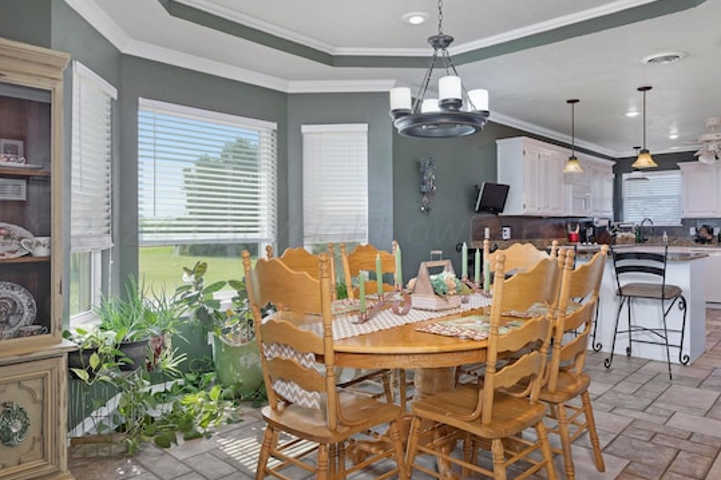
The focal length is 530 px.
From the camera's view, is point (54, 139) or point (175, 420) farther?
point (175, 420)

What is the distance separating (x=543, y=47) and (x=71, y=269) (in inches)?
138

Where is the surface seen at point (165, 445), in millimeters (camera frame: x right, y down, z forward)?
(-1042, 1100, 2856)

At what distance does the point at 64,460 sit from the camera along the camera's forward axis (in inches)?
94.9

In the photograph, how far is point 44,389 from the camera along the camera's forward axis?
7.71ft

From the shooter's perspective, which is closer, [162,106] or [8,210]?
[8,210]

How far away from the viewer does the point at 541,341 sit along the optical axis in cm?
210

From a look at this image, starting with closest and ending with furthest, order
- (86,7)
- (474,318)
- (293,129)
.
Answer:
(474,318) → (86,7) → (293,129)

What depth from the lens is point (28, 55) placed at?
2.31 metres

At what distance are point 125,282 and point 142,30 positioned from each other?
5.63ft

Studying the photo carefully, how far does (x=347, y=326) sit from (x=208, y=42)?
256cm

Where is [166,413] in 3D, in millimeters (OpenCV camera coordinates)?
(-1157, 1038, 3191)

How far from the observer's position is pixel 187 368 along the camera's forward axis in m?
3.98

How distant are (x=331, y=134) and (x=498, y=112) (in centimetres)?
232

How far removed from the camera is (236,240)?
4.46 m

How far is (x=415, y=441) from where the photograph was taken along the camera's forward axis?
2160 mm

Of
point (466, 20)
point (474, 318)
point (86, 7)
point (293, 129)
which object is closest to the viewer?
point (474, 318)

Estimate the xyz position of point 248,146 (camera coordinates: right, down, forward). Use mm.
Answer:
(-966, -807, 4561)

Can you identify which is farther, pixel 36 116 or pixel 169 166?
pixel 169 166

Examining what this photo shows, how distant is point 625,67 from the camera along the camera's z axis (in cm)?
435

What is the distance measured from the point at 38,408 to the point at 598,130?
279 inches

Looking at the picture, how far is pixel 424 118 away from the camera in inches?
98.8

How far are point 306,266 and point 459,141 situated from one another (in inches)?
132
